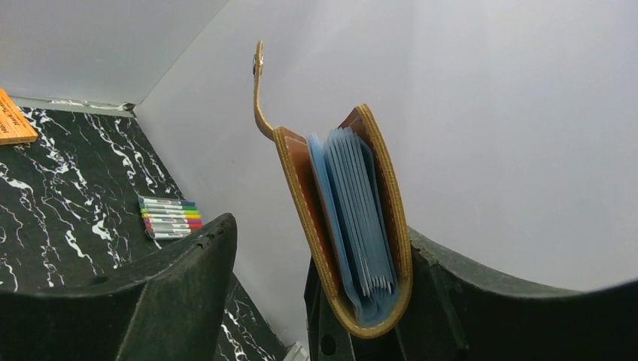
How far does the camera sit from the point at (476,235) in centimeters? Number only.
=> 60.3
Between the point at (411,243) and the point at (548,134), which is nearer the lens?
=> point at (411,243)
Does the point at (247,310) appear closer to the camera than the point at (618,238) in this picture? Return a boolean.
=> False
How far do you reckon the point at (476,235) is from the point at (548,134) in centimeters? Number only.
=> 21.1
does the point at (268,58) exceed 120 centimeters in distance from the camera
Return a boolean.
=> False
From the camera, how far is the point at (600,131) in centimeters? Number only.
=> 51.7
